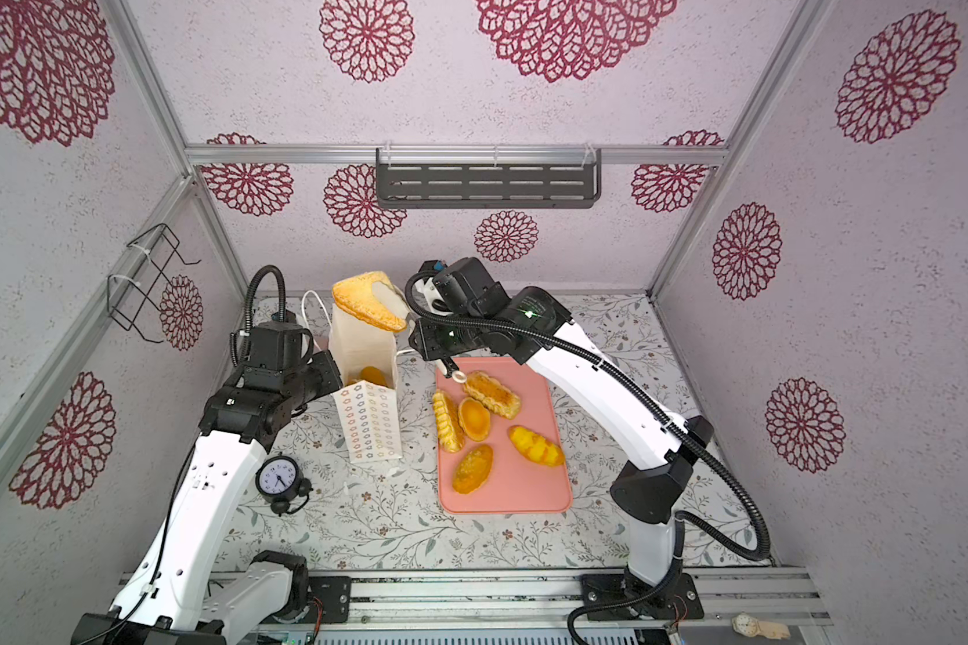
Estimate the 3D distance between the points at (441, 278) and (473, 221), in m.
0.623
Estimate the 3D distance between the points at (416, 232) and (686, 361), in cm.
79.4
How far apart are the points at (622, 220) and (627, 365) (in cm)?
37.3
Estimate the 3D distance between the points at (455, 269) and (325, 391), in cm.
29.4
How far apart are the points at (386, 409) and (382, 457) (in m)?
0.193
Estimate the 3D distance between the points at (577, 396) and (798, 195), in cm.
68.3
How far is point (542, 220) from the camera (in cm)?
111.4
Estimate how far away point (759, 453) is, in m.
0.900
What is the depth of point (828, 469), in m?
0.749
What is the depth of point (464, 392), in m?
1.006
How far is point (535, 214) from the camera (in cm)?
109.8
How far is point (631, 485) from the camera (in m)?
0.496
